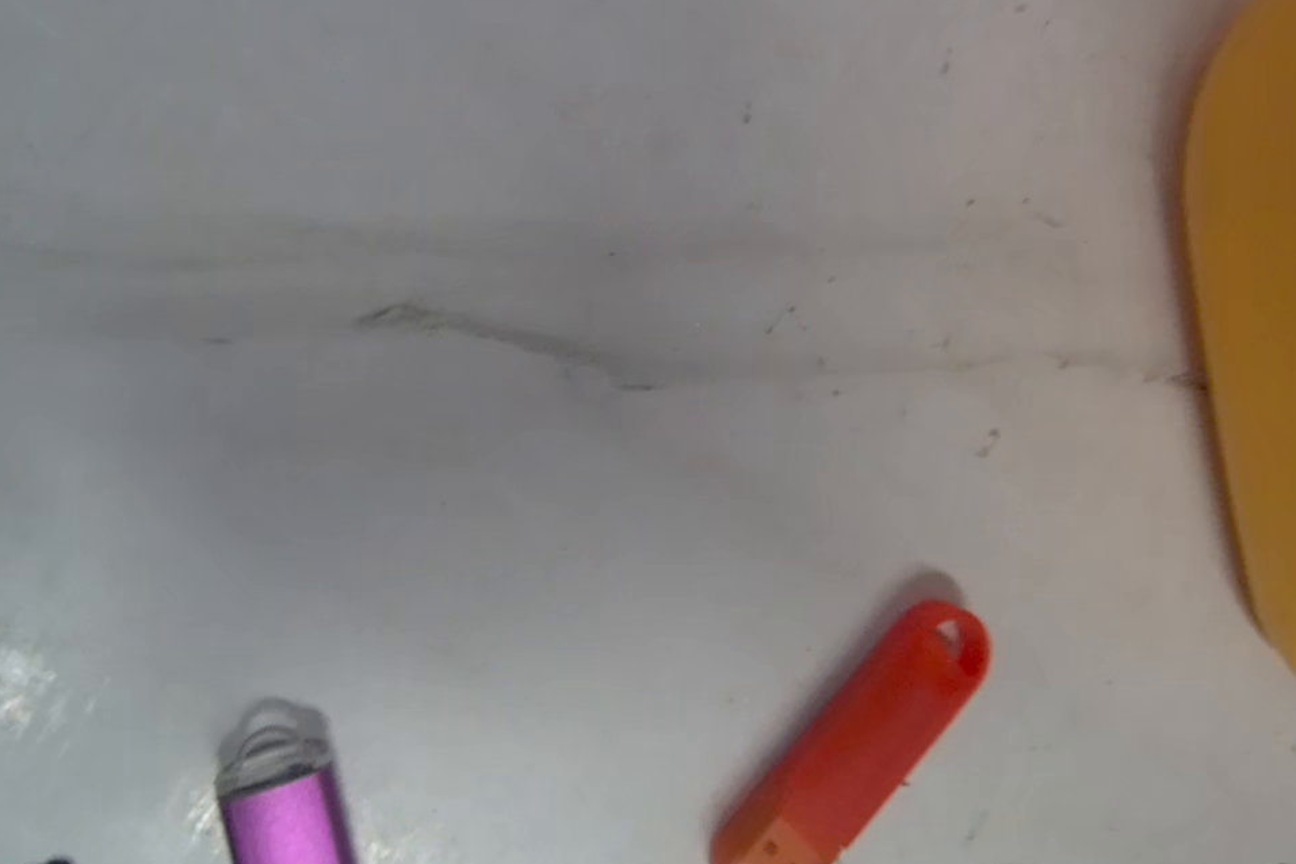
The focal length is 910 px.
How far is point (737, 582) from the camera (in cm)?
15.8
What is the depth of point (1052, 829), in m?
0.177
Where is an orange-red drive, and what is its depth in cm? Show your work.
Location: (849, 760)
Edge pixels: (810, 724), (891, 794)
Span in the image = √((891 − 810)² + (794 − 724)²) = 107 px
Real span ≈ 1.9 cm
Distance = focal length × real span / span in the image = 910 × 1.9 / 107 = 16.2 cm
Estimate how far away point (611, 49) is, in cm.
14.7
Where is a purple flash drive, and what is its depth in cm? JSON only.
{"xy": [281, 787], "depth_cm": 13.9}
